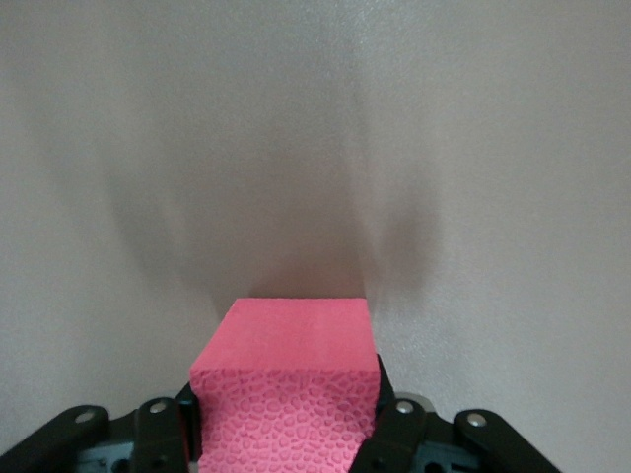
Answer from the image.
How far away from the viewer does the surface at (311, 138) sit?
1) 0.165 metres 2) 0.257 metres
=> 1) 0.165 metres
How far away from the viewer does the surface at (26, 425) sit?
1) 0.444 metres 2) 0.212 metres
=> 2) 0.212 metres
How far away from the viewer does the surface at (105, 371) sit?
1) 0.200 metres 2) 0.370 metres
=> 1) 0.200 metres
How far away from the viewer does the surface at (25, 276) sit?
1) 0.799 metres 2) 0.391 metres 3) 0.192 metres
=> 3) 0.192 metres
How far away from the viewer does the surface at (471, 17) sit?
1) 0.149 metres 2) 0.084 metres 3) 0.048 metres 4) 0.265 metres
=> 1) 0.149 metres
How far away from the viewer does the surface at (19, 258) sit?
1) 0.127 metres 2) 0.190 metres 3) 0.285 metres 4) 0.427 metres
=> 2) 0.190 metres
